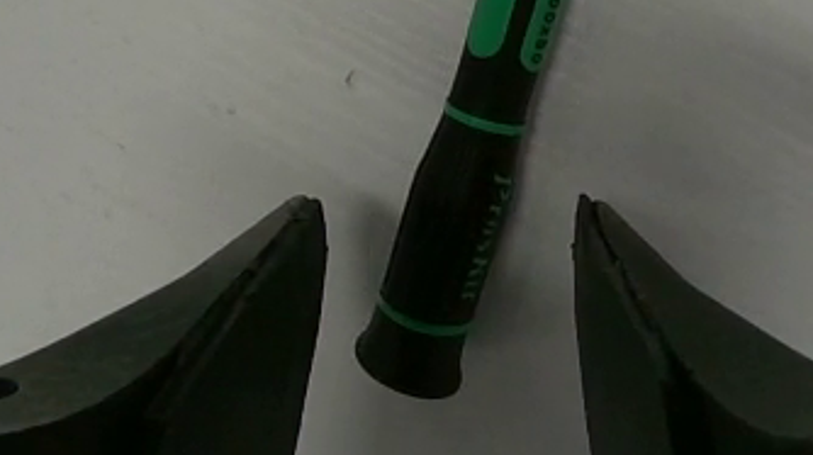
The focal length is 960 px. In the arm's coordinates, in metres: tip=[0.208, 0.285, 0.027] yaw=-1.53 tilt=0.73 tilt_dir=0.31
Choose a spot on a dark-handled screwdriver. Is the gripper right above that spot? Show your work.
Dark-handled screwdriver: pixel (463, 188)
Spot straight below the gripper: (451, 220)
Offset right in the image ≈ 0.002 m
Offset up in the image ≈ 0.005 m
Image right, in the arm's axes = (cos(yaw), sin(yaw)) = (cos(-1.53), sin(-1.53)) = (0.041, -0.999)
Image up, in the arm's axes = (-sin(yaw), cos(yaw)) = (0.999, 0.041)
Move = offset right * image right + offset up * image up = 0.002 * (0.041, -0.999) + 0.005 * (0.999, 0.041) = (0.005, -0.002) m
Goal = tip + move = (0.208, 0.285) + (0.005, -0.002) = (0.213, 0.283) m
Length of the move = sqrt(0.005^2 + (-0.002)^2) = 0.005 m
Lined up (within 0.02 m)? 0.005 < 0.02, so yes
